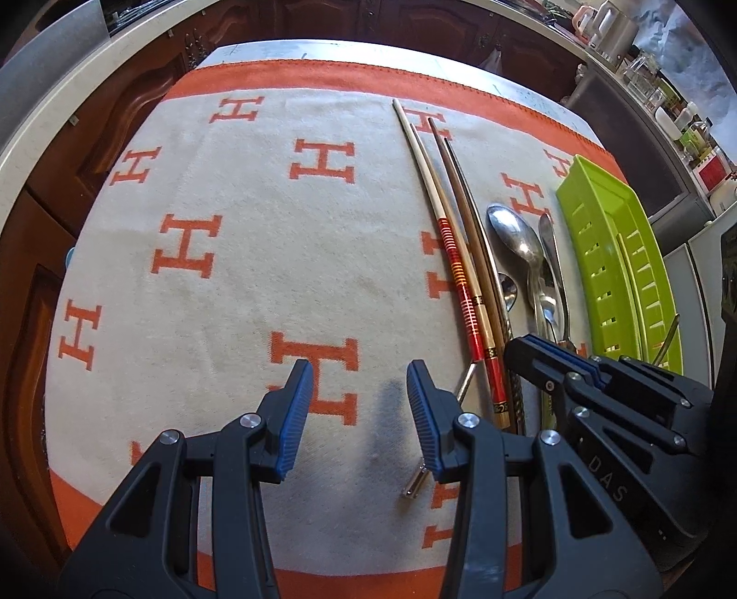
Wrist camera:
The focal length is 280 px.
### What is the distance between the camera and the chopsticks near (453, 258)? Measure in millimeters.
Around 176 mm

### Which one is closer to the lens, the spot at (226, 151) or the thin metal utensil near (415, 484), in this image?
The thin metal utensil near (415, 484)

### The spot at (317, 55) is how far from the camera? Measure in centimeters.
Around 28.5 cm

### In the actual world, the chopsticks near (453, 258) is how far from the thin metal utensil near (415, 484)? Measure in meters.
Around 0.140 m

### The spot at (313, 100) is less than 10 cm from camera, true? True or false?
False

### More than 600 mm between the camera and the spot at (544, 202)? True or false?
False

